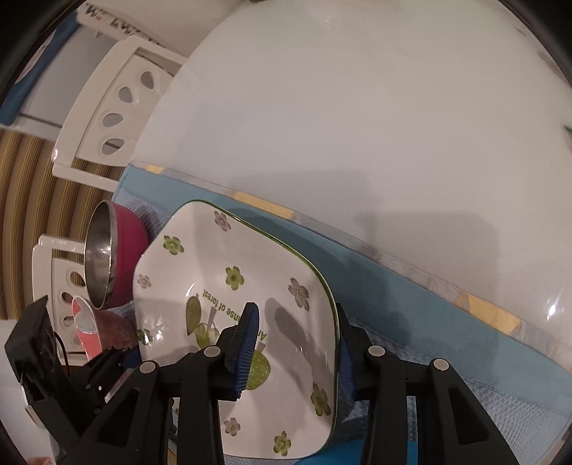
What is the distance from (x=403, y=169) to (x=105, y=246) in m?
0.314

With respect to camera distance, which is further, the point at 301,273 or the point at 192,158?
the point at 192,158

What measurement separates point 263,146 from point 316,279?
131 mm

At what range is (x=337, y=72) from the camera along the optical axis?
0.514 feet

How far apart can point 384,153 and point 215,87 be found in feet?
0.792

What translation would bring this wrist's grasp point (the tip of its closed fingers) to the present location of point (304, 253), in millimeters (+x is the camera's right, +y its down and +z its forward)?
(10, -34, 15)

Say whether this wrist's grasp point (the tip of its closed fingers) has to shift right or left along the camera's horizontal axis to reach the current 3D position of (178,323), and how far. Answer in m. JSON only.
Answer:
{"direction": "left", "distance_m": 0.092}

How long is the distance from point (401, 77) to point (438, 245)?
0.490ft

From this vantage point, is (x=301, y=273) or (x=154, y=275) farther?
(x=154, y=275)

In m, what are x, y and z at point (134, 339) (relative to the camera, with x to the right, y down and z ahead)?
(-0.198, 0.118, 0.220)

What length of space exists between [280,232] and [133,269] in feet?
0.502

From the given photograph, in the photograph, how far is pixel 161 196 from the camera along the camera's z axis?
0.222 meters

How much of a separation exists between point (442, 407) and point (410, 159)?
14.4cm

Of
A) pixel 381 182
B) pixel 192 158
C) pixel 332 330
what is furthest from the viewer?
pixel 192 158

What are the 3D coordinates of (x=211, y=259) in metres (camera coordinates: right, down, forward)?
(-0.055, 0.008, 0.156)

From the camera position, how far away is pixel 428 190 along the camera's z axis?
120mm

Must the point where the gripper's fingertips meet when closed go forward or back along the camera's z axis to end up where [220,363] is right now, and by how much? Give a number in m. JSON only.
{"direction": "back", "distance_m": 0.058}

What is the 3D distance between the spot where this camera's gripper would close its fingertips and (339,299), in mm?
32

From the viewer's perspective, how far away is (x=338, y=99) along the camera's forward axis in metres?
0.154

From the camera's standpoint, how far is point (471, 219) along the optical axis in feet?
0.347

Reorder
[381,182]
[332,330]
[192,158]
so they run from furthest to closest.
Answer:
[192,158], [381,182], [332,330]

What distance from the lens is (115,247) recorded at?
15.6 centimetres

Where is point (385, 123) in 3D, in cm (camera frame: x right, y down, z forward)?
(7.5, -9.5, 13.6)

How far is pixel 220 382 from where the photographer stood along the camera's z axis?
2.53 inches

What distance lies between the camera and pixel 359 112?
145 mm

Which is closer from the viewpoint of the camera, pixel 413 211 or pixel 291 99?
pixel 413 211

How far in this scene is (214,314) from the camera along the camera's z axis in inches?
6.27
